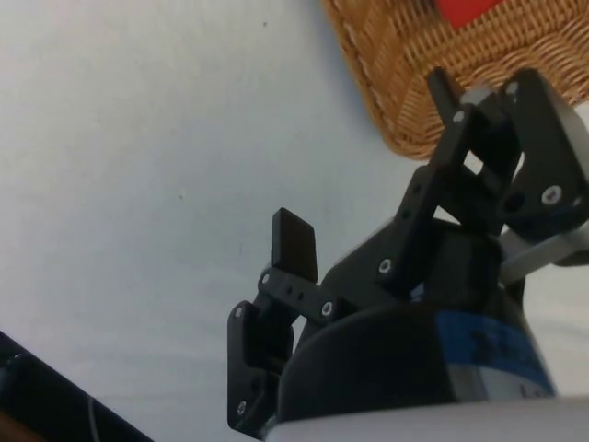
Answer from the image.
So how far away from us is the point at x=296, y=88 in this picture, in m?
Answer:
Around 0.442 m
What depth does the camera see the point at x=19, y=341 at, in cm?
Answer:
Around 65.6 cm
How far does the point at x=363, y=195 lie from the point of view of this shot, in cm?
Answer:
Around 51.4 cm
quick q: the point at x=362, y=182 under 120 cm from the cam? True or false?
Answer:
True
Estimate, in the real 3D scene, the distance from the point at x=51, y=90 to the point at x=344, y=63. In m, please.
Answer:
Around 0.230 m
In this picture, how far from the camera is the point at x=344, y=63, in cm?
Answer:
Around 42.8 cm
